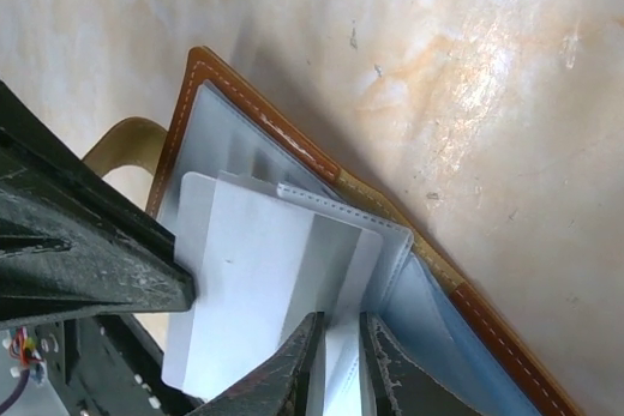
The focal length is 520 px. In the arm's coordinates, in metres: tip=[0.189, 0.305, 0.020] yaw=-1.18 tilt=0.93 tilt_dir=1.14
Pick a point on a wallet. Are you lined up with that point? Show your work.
Wallet: pixel (234, 137)
Where the gripper would land if lowered vertically: (364, 315)
Offset right in the image ≈ -0.041 m
Offset up in the image ≈ 0.052 m
Image right, in the arm's axes = (cos(yaw), sin(yaw)) = (cos(-1.18), sin(-1.18)) = (0.381, -0.925)
Image up, in the arm's axes = (-sin(yaw), cos(yaw)) = (0.925, 0.381)
Move = offset right · image right + offset up · image up = -0.041 · (0.381, -0.925) + 0.052 · (0.925, 0.381) = (0.032, 0.058) m
Goal = tip + move = (0.189, 0.305) + (0.032, 0.058) = (0.221, 0.363) m
Length of the move = √(0.032² + 0.058²) = 0.066 m
Lined up (within 0.02 m)? 0.066 ≥ 0.02, so no
